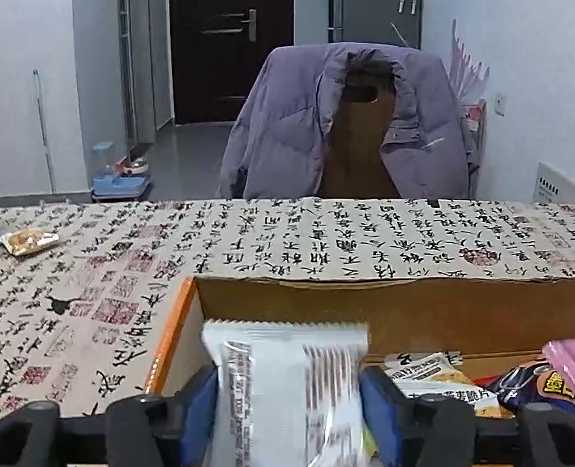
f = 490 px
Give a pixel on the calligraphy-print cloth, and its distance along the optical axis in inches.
(296,234), 21.3 in
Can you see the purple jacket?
Yes
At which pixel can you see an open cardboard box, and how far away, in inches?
(400,299), 12.4 in
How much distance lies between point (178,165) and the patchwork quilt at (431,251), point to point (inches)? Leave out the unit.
No patchwork quilt visible
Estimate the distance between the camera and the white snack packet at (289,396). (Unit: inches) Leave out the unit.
5.3
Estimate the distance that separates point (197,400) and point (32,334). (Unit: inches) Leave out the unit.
12.6
